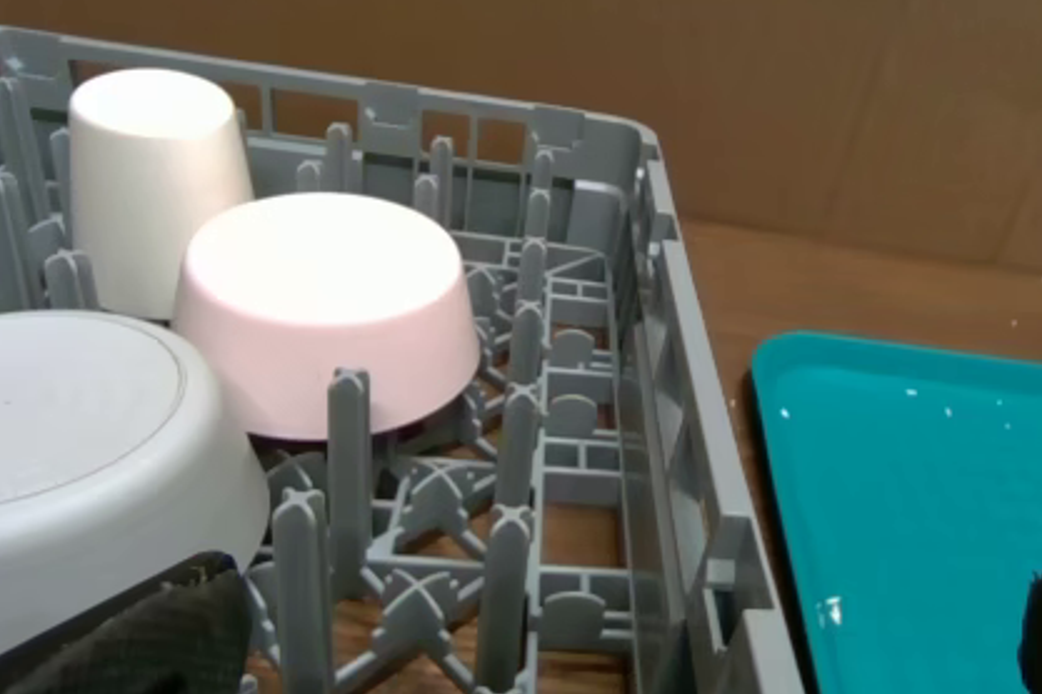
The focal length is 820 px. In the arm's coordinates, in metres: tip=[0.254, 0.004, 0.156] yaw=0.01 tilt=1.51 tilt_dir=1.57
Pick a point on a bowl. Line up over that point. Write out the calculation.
Bowl: at (323, 310)
Going straight down, the gripper lands: below the picture
Error right in the picture ≈ -0.093 m
Error up in the picture ≈ 0.170 m
Picture right, in the arm's axes = (cos(yaw), sin(yaw)) = (cos(0.01), sin(0.01)) = (1.000, 0.010)
Picture up, in the arm's axes = (-sin(yaw), cos(yaw)) = (-0.010, 1.000)
Move = error right · picture right + error up · picture up = -0.093 · (1.000, 0.010) + 0.170 · (-0.010, 1.000) = (-0.095, 0.169) m
Goal = tip + move = (0.254, 0.004) + (-0.095, 0.169) = (0.159, 0.173) m
Length of the move = √((-0.095)² + 0.169²) = 0.194 m
Lined up to begin with (within 0.02 m)? 0.194 ≥ 0.02, so no
